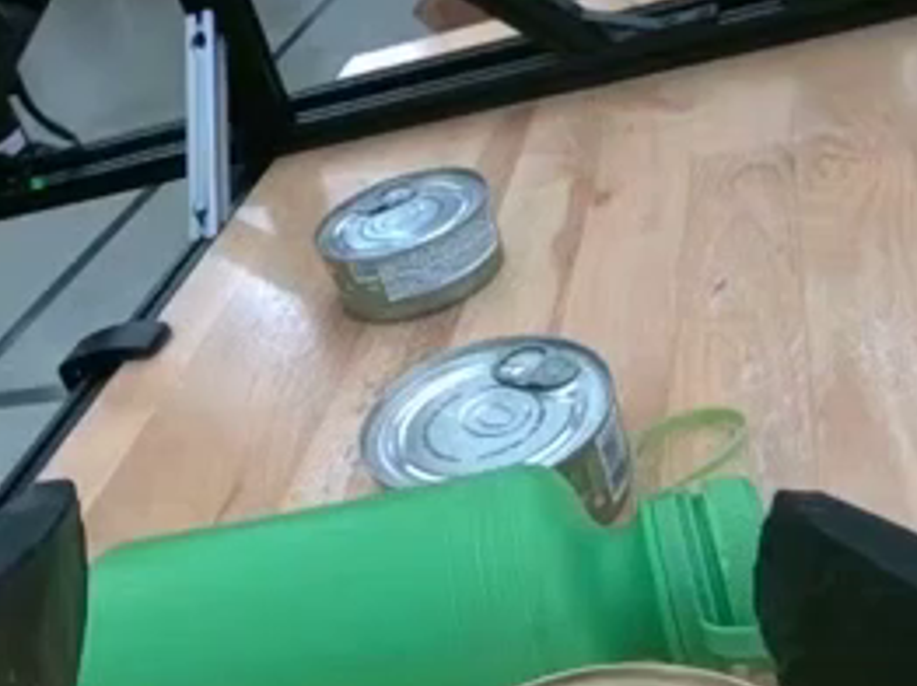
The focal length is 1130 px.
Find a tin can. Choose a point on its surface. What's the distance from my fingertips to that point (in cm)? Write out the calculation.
Where the fingertips would meet: pixel (414, 526), depth ≈ 10.9 cm
Tin can: pixel (407, 239), depth ≈ 50.1 cm
Ahead = object depth - fingertip depth = 50.1 - 10.9 = 39.2 cm
Right of the fingertips ≈ 3.5 cm
Down from the fingertips ≈ -6.1 cm
Total distance = √(ahead² + right² + down²) = √(39.2² + 3.5² + (-6.1)²) = 39.8 cm
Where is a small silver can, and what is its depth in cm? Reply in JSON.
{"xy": [505, 404], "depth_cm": 37.4}
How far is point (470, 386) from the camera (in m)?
0.389
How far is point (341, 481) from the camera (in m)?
0.425
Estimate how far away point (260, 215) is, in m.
0.685
